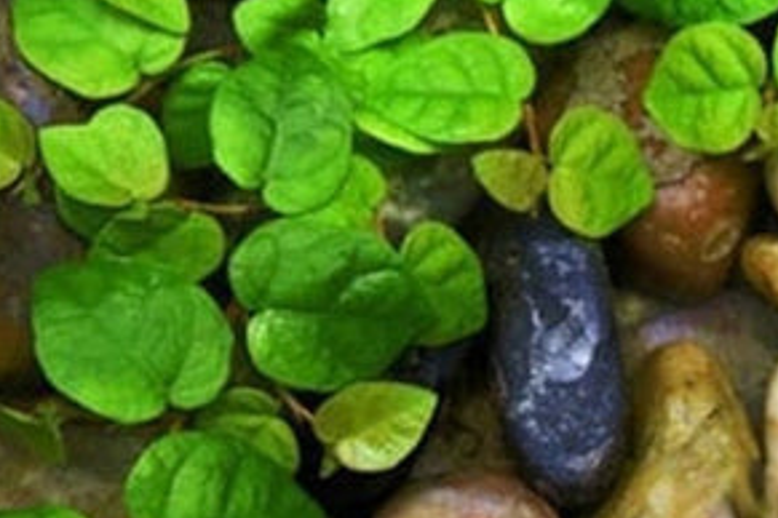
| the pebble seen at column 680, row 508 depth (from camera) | 0.514 meters. |
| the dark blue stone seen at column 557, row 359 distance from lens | 0.511 meters. |
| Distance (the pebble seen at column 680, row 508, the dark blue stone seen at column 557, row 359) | 0.026 meters. |
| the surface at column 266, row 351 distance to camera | 0.509 meters. |
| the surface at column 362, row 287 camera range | 0.508 meters. |
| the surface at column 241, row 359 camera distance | 0.517 meters. |
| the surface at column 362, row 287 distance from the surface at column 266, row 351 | 0.015 meters. |
